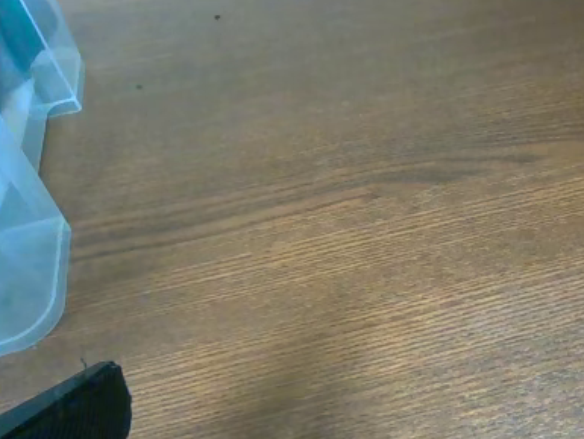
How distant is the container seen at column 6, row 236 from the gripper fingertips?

Roughly 24.5 centimeters

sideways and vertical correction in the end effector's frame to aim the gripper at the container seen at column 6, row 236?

Left by 18.6 centimeters, then down by 4.7 centimeters

